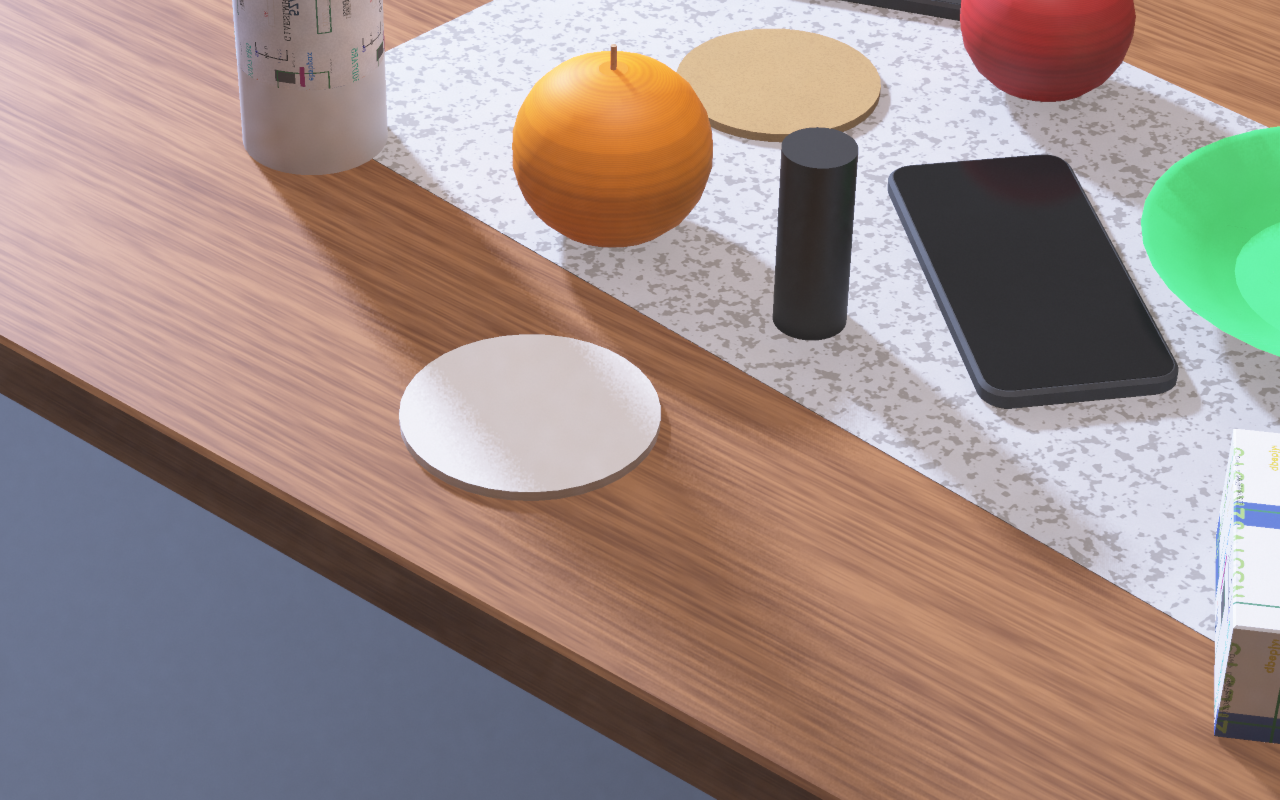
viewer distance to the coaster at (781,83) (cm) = 129.0
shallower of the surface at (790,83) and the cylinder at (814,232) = cylinder at (814,232)
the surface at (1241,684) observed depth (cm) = 96.1
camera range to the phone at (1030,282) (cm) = 116.6
